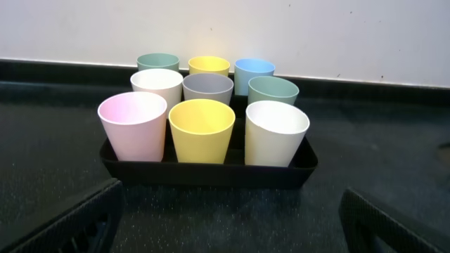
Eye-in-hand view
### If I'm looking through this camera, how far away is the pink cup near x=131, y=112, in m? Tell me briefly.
The pink cup near x=131, y=112 lies at roughly 0.30 m from the camera.

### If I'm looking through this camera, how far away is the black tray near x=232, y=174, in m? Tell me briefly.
The black tray near x=232, y=174 lies at roughly 0.28 m from the camera.

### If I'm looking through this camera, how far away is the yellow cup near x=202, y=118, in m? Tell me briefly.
The yellow cup near x=202, y=118 lies at roughly 0.31 m from the camera.

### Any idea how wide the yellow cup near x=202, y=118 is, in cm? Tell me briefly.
The breadth of the yellow cup near x=202, y=118 is about 7 cm.

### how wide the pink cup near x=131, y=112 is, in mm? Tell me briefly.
The real-world width of the pink cup near x=131, y=112 is close to 68 mm.

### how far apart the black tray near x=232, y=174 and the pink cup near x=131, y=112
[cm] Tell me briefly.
From the black tray near x=232, y=174 to the pink cup near x=131, y=112 it is 15 cm.

